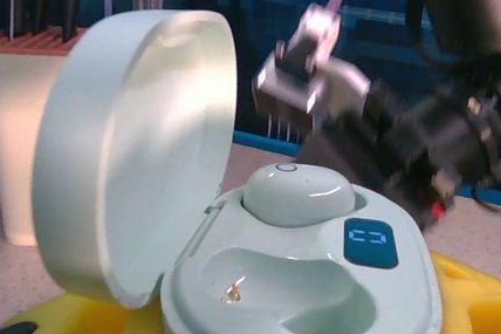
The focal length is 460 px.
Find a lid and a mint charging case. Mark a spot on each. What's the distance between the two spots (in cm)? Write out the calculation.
Lid: at (131, 151), depth ~ 7.2 cm
Mint charging case: at (316, 301), depth ~ 6.5 cm
Difference in the image plane ~ 3.6 cm
Depth difference = 7.2 - 6.5 = 0.7 cm
Total distance = sqrt(difference in the image plane**2 + depth difference**2) = sqrt(3.6**2 + 0.7**2) = 3.7 cm
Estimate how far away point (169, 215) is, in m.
0.082
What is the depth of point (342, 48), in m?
0.743
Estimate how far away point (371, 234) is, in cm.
7.6
